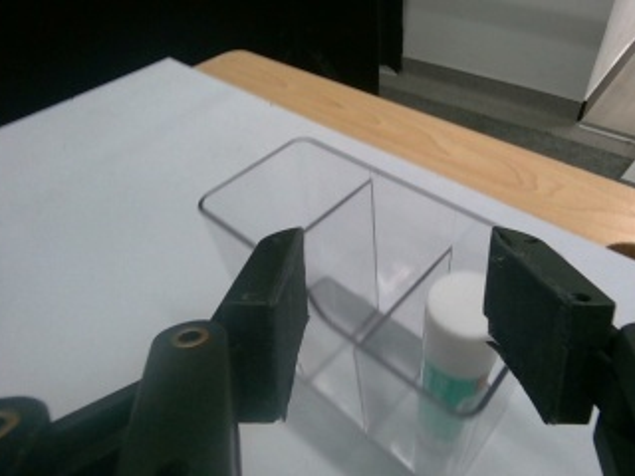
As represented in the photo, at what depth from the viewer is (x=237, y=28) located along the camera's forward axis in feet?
3.78

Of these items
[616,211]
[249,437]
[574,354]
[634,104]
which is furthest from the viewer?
[634,104]

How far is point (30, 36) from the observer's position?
803mm

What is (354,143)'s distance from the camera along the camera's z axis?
0.38m

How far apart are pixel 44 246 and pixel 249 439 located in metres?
0.22

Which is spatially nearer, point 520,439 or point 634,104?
point 520,439

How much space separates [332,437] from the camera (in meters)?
0.20

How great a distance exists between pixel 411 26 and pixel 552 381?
1.93 meters

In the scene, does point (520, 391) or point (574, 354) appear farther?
point (520, 391)

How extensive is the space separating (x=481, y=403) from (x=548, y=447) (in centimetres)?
10.0

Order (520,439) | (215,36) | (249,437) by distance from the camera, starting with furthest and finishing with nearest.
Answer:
(215,36) → (249,437) → (520,439)

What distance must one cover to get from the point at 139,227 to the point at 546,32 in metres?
1.53

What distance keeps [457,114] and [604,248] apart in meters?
1.45

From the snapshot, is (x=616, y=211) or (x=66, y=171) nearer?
(x=616, y=211)

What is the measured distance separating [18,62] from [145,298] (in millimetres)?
751

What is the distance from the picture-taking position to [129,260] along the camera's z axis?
0.31 metres

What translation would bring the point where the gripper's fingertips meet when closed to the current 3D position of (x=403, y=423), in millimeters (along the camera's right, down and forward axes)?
(11, 59, 39)

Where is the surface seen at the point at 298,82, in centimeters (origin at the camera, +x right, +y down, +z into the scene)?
(-2.1, -18.6, 51.8)

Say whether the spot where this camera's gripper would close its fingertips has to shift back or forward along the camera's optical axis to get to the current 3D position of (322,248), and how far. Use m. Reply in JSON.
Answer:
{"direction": "forward", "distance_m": 0.071}

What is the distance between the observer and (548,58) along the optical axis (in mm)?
1414

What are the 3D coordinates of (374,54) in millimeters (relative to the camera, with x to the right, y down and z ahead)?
(174, -559, 1298)

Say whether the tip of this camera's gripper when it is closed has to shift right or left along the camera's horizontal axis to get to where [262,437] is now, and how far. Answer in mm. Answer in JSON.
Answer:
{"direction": "left", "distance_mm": 45}

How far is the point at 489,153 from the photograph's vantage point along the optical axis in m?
0.38

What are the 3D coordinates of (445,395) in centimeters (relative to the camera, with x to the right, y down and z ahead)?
(4.4, 5.4, 14.3)

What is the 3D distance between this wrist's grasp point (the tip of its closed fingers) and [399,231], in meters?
0.08

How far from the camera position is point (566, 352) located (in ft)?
0.22

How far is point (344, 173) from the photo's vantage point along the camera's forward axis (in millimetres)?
189
